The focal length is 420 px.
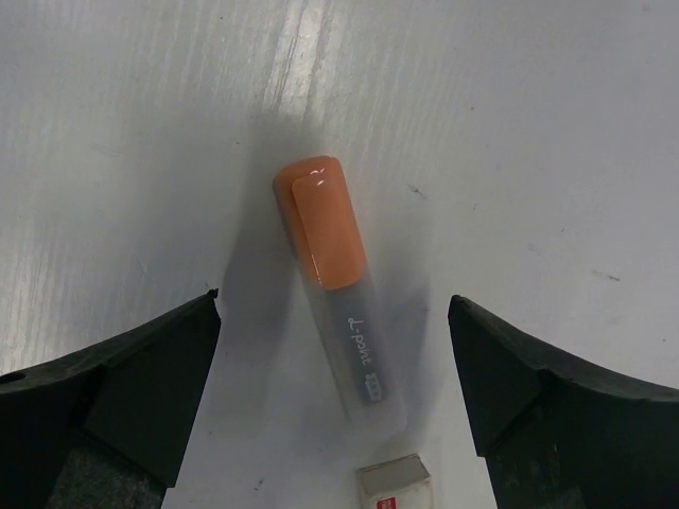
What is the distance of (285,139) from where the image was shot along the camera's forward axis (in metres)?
0.146

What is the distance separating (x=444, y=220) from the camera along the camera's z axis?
6.53 inches

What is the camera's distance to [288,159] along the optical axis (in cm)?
14.8

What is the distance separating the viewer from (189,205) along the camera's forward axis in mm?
146

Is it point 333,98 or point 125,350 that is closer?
point 125,350

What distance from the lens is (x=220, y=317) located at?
0.154 metres

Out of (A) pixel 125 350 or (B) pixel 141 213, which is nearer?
(A) pixel 125 350

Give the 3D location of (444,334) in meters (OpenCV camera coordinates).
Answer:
(0.041, 0.036, 0.179)

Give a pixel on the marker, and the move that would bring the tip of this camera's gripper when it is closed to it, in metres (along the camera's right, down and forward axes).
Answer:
(337,292), offset (0.002, -0.004, 0.001)

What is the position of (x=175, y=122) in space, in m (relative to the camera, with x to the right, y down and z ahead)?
(-0.058, -0.043, 0.138)

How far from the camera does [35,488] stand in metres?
0.067

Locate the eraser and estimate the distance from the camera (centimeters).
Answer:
[395,480], 18.1 centimeters

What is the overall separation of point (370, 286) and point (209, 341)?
0.061m

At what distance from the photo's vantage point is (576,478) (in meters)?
0.068

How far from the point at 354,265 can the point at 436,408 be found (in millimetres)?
87

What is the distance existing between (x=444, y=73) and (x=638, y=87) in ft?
0.279

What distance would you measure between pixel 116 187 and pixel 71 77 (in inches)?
1.39

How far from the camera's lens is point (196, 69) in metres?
0.135

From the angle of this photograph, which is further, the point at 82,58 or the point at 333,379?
the point at 333,379
